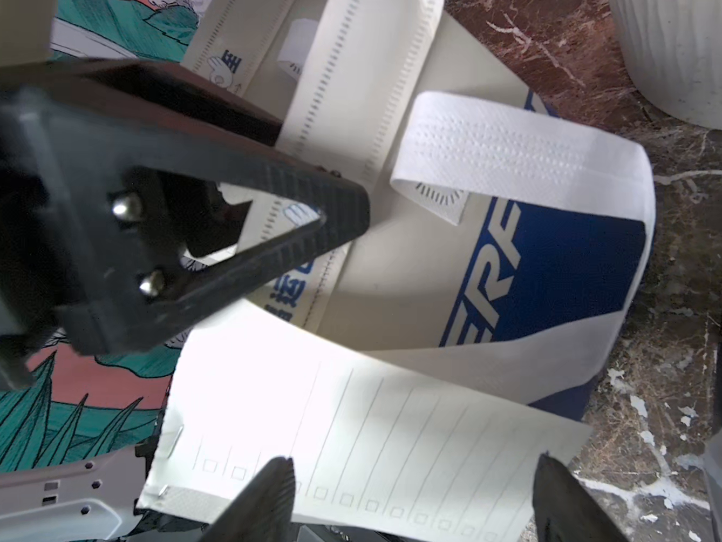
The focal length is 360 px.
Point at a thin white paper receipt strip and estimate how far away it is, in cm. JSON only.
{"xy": [414, 454], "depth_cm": 13.4}
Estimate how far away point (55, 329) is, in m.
0.099
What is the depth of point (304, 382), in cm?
12.2
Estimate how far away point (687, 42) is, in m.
0.222
